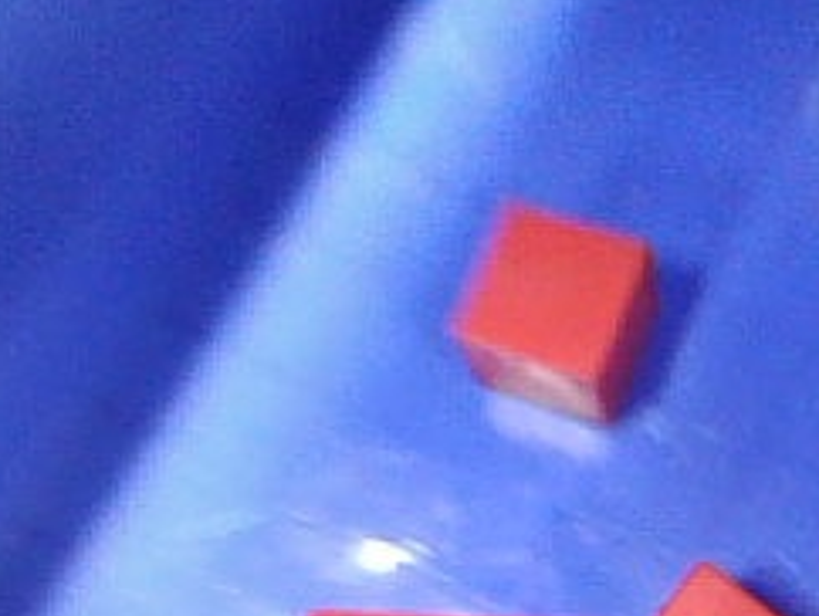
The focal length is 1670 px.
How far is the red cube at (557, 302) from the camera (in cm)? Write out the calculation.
True size ~ 4.3 cm
Opposite edges: (526, 398), (584, 225)
Size in pixels = sqrt((584 - 526)**2 + (398 - 225)**2) = 182 px
Distance from the camera = focal length * true size / size in pixels = 1670 * 4.3 / 182 = 39.5 cm
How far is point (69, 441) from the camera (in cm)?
40.7
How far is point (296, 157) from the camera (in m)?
0.433
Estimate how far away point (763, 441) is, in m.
0.391
